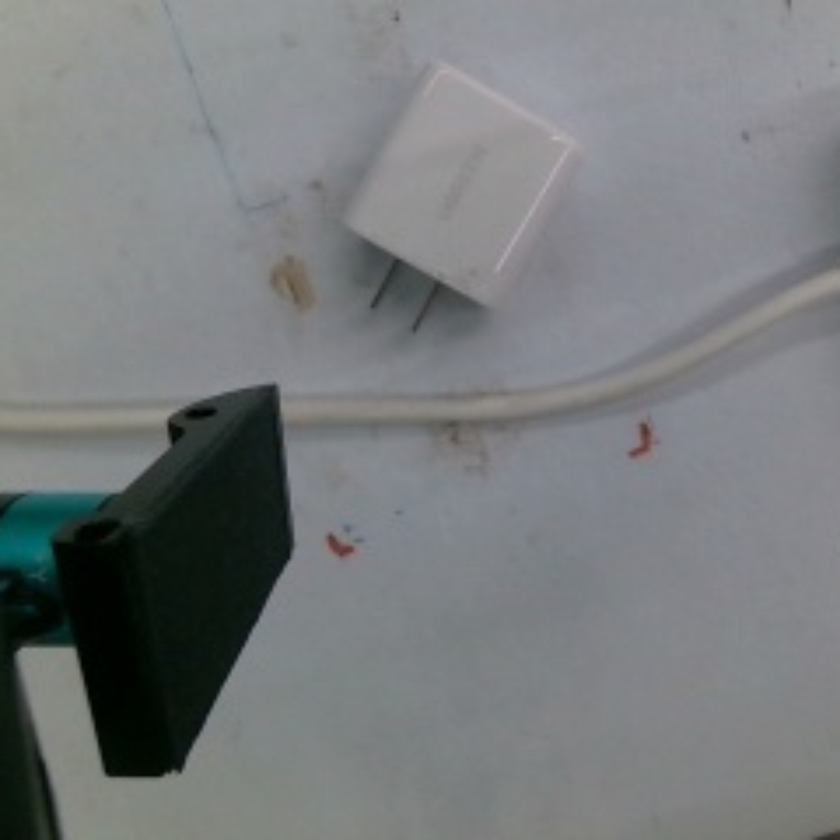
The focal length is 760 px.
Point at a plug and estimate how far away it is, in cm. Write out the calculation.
Position in the image: (463, 180)
Endpoints: (373, 165), (530, 250)
Apparent size = √((530 - 373)² + (250 - 165)²) = 179 px
Real size ≈ 4.5 cm
Depth = focal length × real size / apparent size = 760 × 4.5 / 179 = 19.1 cm
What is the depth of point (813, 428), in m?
0.230
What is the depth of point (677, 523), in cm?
23.2
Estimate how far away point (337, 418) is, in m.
0.224
